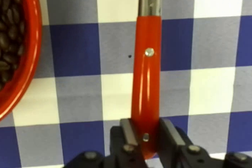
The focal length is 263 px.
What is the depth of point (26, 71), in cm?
17.3
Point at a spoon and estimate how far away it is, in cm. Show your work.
Location: (146, 75)
Endpoints: (133, 68), (160, 69)
Apparent span = √((160 - 133)² + (69 - 68)²) = 27 px
True span ≈ 1.6 cm
Depth = focal length · true span / apparent span = 263 · 1.6 / 27 = 15.6 cm
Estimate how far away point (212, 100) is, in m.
0.244
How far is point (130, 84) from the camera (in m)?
0.235
